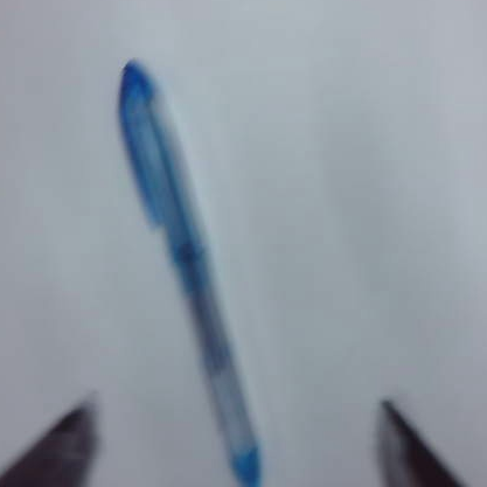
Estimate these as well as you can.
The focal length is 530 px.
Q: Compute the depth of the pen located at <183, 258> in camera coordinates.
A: About 18.5 cm.
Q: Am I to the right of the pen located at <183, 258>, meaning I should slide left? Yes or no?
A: Yes.
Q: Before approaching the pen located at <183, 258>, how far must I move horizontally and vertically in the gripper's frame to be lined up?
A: Left 2.4 cm and down 3.1 cm.
